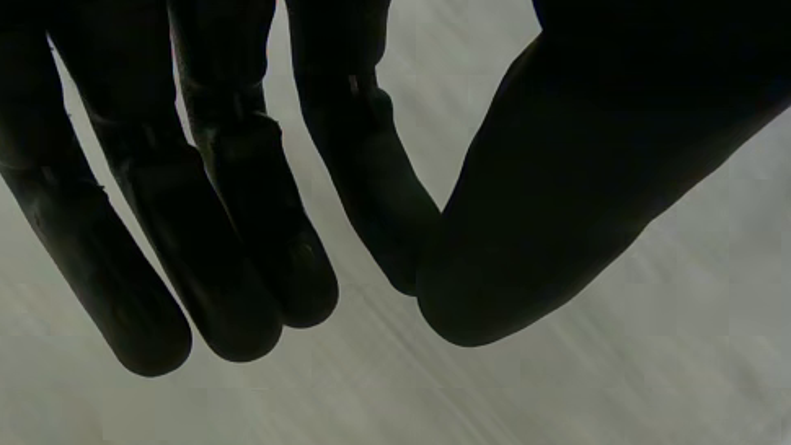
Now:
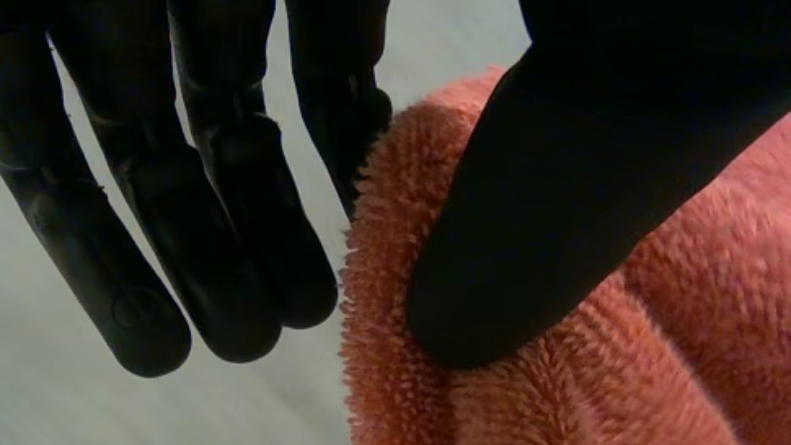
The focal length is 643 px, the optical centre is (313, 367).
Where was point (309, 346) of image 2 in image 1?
[570, 431]
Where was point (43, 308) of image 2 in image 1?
out of view
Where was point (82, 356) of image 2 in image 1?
out of view
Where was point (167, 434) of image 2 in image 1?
out of view
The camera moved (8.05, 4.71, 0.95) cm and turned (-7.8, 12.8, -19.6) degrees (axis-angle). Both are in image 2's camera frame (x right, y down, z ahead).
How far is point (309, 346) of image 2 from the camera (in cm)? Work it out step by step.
Same point in image 1: (570, 431)
Lens distortion: small
Without the rotation = (570, 431) rotated by (7.8, -12.8, 19.6) degrees = (396, 397)
Disparity in x = 396 - 309 = 87 px
Pixels from centre = 396 - 313 = 83 px
Depth = (focal length · move right - pixels from centre · move ahead) / disparity = (643 · 8.05 - 83 · 0.95) / 87 = (5176.15 - 78.85) / 87 = 5097.3 / 87 = 58.6 cm
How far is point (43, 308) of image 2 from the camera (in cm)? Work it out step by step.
Same point in image 1: out of view, so can't triangulate
Depth by eye ≈ 49.2 cm
